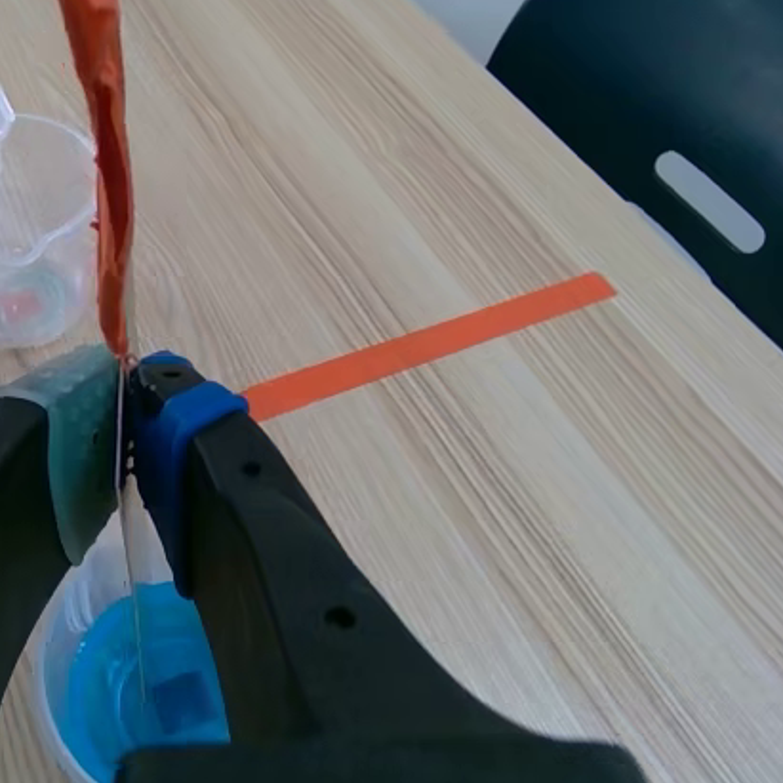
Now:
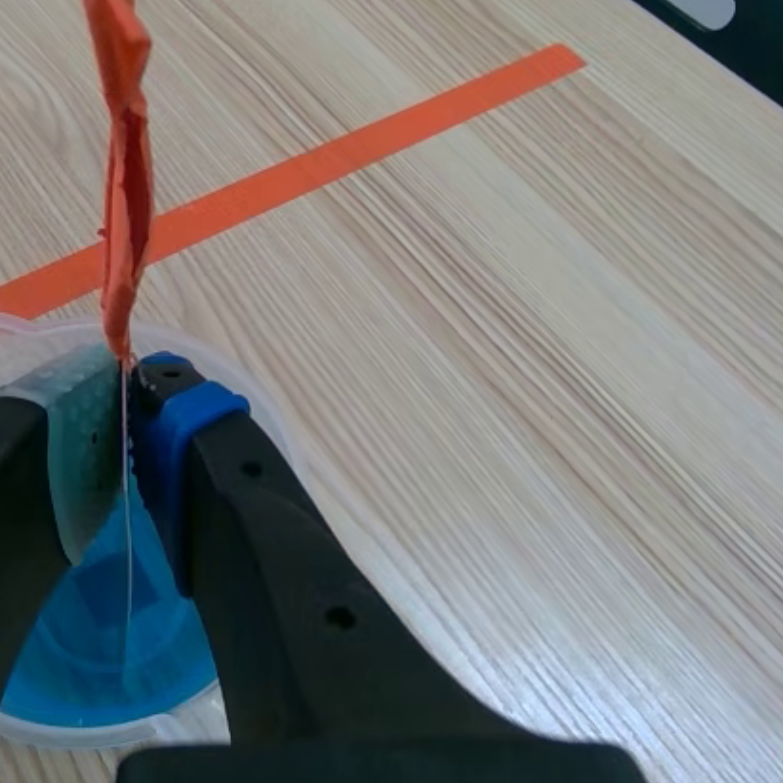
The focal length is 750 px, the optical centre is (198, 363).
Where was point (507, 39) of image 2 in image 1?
[551, 262]
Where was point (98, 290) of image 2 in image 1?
hidden
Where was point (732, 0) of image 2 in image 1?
[762, 230]
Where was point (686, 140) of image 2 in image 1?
[695, 373]
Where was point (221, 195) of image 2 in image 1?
[296, 377]
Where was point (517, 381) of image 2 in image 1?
[522, 573]
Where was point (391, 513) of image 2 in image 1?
hidden
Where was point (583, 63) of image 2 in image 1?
[614, 293]
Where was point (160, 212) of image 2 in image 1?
[246, 387]
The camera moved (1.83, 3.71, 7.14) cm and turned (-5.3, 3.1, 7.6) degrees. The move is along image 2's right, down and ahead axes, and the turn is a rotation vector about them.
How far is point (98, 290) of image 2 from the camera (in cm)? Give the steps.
In image 1: hidden, so can't triangulate
Depth by eye ~ 29.0 cm
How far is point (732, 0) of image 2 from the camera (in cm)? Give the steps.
In image 1: (762, 230)
Lens distortion: too large to triangulate
Depth by eye ~ 50.0 cm
